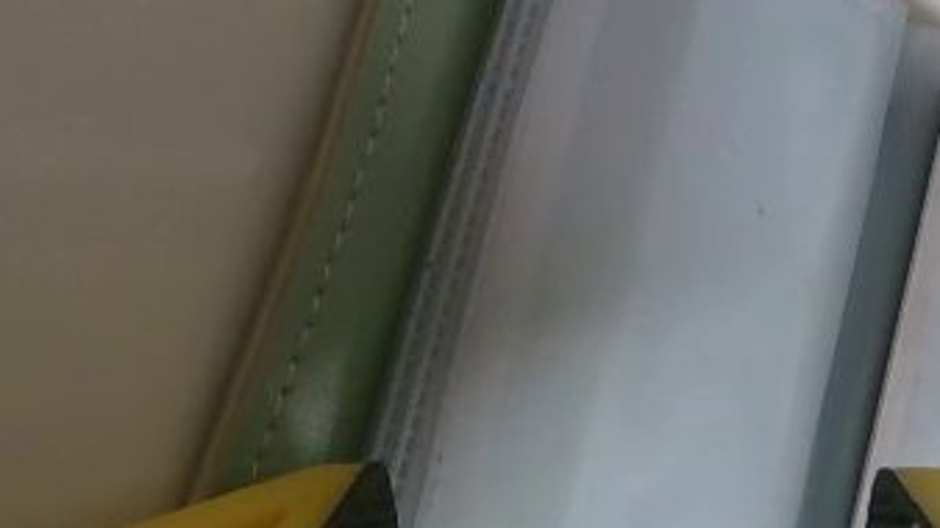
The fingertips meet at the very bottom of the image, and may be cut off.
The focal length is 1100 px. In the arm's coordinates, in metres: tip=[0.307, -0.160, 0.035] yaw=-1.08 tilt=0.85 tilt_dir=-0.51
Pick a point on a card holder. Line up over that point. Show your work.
Card holder: at (354, 223)
Spot straight below the gripper: (508, 467)
Error right in the picture ~ -0.013 m
Error up in the picture ~ 0.024 m
Picture right, in the arm's axes = (cos(yaw), sin(yaw)) = (cos(-1.08), sin(-1.08)) = (0.471, -0.882)
Picture up, in the arm's axes = (-sin(yaw), cos(yaw)) = (0.882, 0.471)
Move = error right * picture right + error up * picture up = -0.013 * (0.471, -0.882) + 0.024 * (0.882, 0.471) = (0.015, 0.023) m
Goal = tip + move = (0.307, -0.160) + (0.015, 0.023) = (0.322, -0.137) m
Length of the move = sqrt(0.015**2 + 0.023**2) = 0.027 m
Lined up before the move (within 0.02 m)? 0.027 >= 0.02, so no
